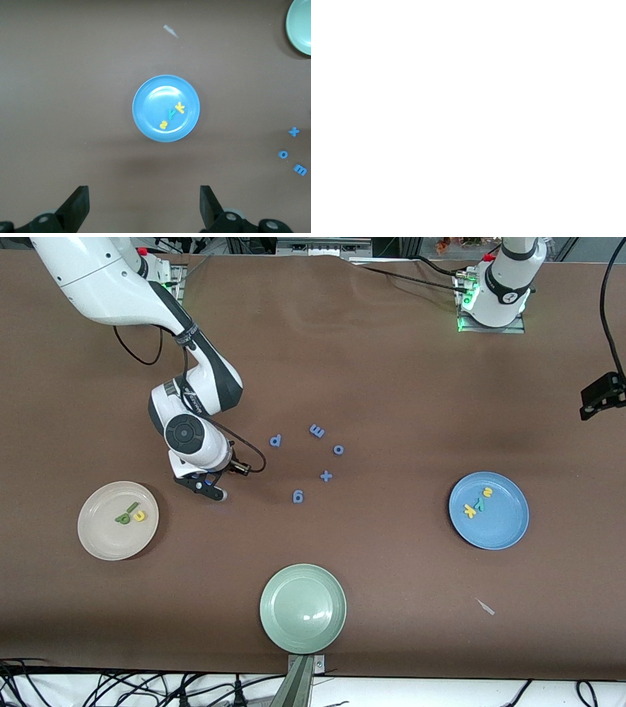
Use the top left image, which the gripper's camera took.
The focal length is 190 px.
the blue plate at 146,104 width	20 centimeters
